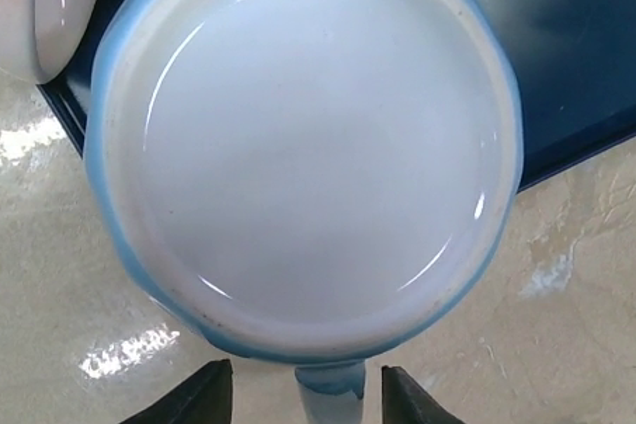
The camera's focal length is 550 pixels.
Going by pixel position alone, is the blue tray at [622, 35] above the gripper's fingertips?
Yep
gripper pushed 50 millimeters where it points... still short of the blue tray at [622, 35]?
Yep
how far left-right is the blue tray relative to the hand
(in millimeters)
Right by 108 millimeters
